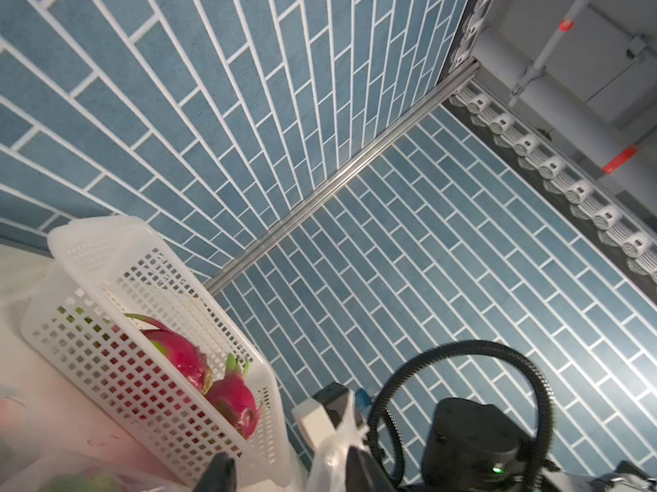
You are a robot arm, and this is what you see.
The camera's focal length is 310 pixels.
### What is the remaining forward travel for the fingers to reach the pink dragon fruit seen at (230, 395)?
230 mm.

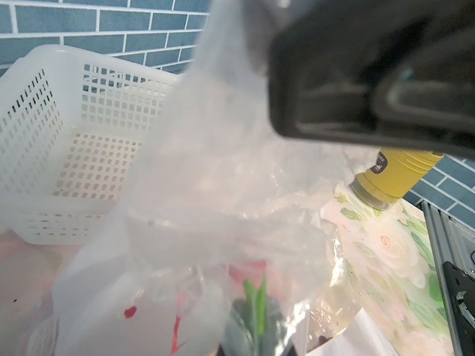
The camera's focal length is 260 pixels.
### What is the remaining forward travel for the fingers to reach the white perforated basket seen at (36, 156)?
206 mm.

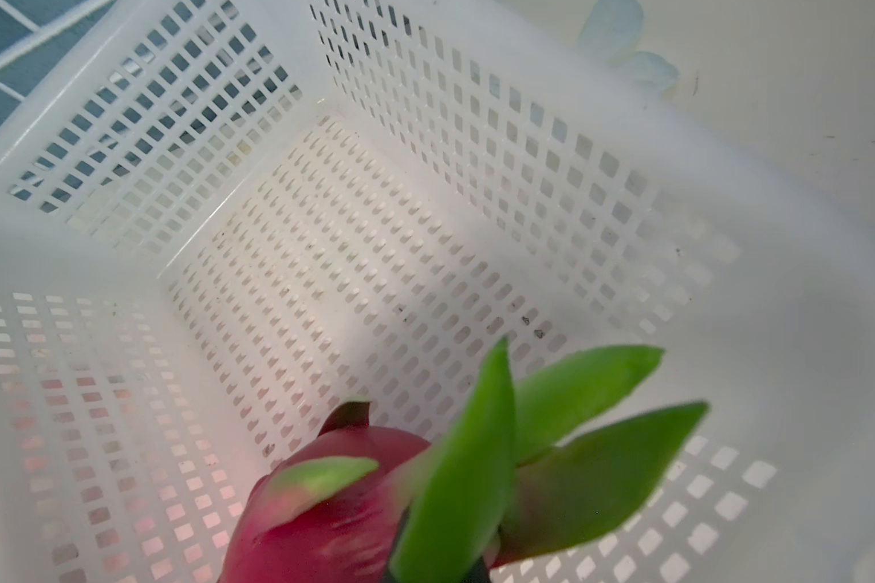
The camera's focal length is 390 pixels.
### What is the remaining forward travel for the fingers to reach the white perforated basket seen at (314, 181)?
218 mm.

